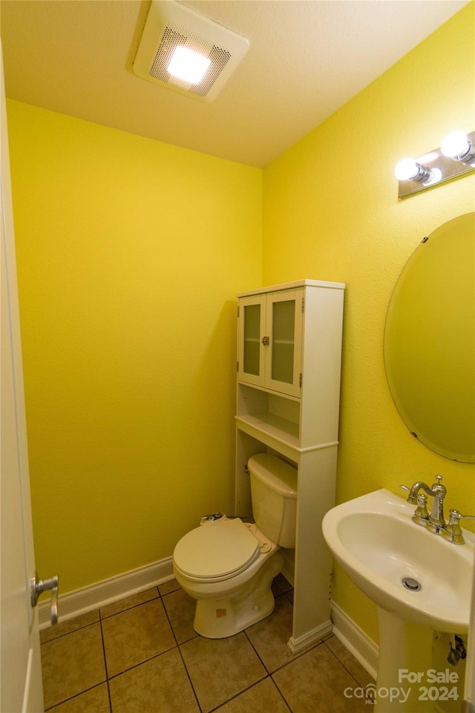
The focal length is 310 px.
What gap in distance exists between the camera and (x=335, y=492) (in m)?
1.47

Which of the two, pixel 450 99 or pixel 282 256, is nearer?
pixel 450 99

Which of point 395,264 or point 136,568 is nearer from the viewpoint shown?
point 395,264

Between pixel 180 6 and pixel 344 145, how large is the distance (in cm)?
79

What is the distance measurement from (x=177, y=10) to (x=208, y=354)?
1388 millimetres

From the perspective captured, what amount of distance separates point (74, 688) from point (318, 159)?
2.57 m

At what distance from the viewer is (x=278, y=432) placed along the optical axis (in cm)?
155

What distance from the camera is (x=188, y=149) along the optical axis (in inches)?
67.2

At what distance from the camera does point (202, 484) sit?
189cm

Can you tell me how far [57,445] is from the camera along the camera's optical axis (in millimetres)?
1509

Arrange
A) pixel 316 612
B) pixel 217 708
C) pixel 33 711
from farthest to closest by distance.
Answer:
pixel 316 612 > pixel 217 708 > pixel 33 711

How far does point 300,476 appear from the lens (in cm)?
135

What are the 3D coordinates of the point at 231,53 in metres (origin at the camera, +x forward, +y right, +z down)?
(1.09, -0.02, -1.08)

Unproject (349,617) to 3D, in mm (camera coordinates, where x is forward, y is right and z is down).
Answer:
(1427, 518, 1209)

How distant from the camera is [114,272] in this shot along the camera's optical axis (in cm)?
157

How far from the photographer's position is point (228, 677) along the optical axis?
129cm

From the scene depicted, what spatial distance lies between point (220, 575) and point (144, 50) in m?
2.06

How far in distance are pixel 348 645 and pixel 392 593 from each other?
3.16 ft

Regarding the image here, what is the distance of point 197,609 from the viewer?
150cm

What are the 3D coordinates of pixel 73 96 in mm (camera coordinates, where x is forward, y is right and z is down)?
(1313, -698, -1107)

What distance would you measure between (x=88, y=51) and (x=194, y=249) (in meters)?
0.86

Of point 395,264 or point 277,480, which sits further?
point 277,480

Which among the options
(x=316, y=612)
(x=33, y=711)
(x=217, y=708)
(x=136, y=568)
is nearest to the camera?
(x=33, y=711)
